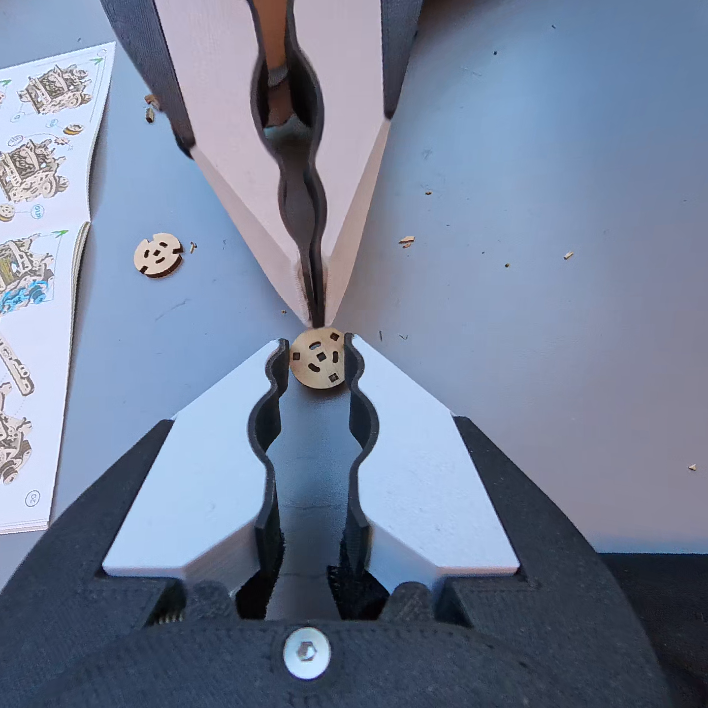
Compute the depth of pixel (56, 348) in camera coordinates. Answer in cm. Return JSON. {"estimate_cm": 17.3}
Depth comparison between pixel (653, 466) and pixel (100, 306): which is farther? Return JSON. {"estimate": "pixel (100, 306)"}
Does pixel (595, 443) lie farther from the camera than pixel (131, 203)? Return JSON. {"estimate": false}
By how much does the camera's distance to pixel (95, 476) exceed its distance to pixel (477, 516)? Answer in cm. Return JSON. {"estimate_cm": 7.9}
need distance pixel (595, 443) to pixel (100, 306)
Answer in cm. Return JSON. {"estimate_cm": 21.7}
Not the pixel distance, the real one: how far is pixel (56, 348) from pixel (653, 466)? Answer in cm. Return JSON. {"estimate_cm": 24.4}
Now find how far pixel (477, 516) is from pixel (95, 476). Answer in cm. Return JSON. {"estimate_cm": 15.2}
